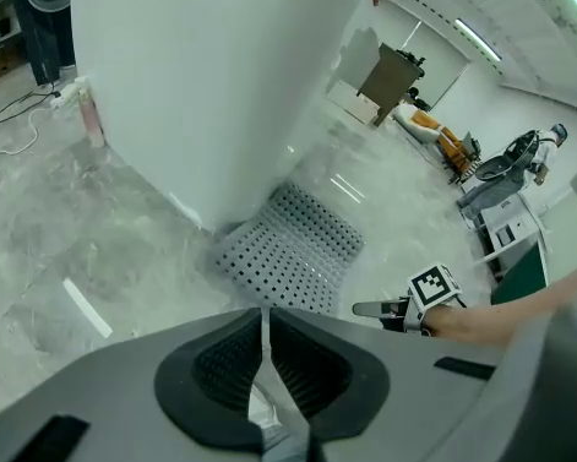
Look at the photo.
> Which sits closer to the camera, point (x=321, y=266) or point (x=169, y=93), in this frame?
point (x=169, y=93)
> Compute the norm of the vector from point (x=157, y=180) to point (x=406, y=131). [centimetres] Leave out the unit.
364.3
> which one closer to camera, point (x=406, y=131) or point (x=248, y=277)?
point (x=248, y=277)
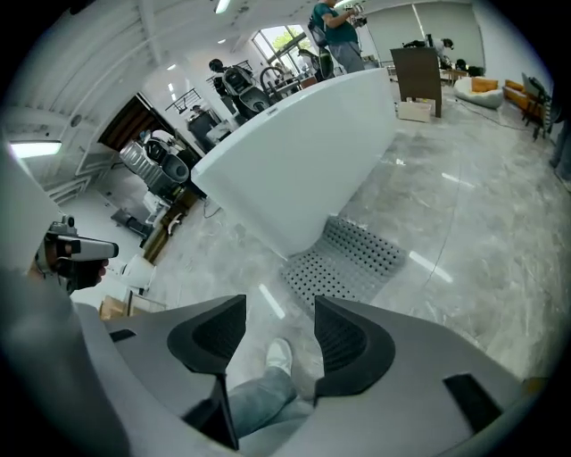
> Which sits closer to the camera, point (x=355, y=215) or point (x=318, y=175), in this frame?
point (x=318, y=175)
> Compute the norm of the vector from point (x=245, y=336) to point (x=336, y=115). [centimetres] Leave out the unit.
109.4
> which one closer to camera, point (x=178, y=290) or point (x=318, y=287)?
point (x=318, y=287)
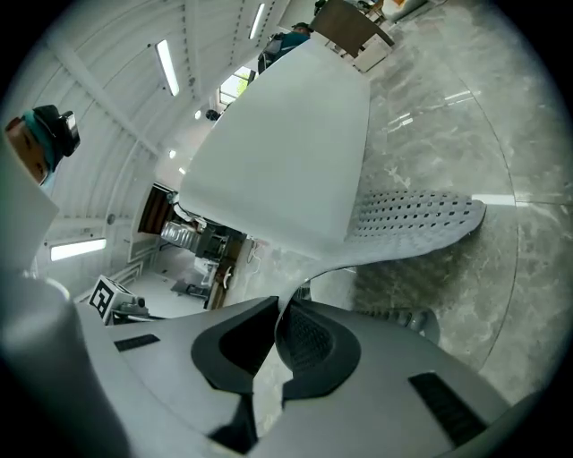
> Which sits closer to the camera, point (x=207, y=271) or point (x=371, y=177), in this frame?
point (x=371, y=177)
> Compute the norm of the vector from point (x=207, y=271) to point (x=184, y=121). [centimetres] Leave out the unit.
379.8
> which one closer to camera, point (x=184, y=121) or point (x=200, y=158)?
point (x=200, y=158)
